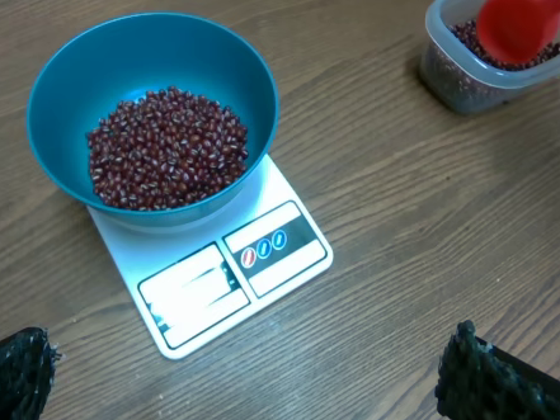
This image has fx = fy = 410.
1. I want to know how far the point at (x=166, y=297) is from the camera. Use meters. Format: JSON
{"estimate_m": 0.301}
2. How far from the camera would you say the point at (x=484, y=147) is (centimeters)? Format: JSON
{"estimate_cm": 41.4}
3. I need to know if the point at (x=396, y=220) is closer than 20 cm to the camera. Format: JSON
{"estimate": false}
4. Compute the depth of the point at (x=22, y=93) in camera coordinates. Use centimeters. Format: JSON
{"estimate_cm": 38.5}
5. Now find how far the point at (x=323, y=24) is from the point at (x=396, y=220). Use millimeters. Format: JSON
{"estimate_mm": 242}
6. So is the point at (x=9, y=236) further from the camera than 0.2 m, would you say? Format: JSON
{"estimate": true}
